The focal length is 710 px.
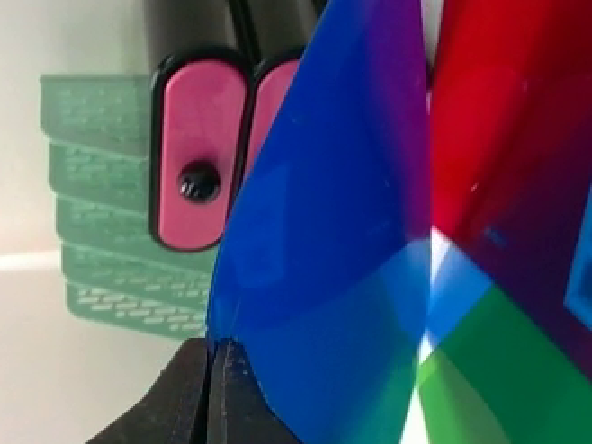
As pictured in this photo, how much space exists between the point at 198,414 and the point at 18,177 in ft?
2.822

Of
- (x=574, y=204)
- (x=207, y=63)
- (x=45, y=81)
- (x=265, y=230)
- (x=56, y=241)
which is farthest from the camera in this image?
(x=56, y=241)

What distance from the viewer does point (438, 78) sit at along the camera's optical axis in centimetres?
46.9

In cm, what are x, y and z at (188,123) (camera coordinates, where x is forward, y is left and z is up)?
(45.7, 7.0, 6.4)

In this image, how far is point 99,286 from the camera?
828 millimetres

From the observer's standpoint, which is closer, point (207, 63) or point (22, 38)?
point (207, 63)

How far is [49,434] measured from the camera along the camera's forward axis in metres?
0.893

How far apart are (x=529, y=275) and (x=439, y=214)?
116 mm

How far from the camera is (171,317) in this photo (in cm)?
90.3

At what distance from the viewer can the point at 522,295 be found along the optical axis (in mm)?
369

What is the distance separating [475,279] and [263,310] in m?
0.284

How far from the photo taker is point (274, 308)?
16.8cm

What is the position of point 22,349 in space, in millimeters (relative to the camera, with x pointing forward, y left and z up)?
(951, 383, -178)

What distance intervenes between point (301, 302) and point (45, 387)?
0.848 m

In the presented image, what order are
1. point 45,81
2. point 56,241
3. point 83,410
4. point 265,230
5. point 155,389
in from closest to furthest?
point 155,389, point 265,230, point 45,81, point 83,410, point 56,241

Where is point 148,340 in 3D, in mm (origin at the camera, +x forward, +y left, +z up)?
(995, 213, -171)

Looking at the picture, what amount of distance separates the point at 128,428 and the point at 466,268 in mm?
365

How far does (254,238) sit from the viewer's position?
161mm

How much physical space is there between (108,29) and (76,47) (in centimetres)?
4.2

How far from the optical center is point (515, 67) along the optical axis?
37.6cm

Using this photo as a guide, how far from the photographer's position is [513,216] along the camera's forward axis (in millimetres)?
377

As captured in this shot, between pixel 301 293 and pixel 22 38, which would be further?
pixel 22 38

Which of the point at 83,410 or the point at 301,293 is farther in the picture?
the point at 83,410
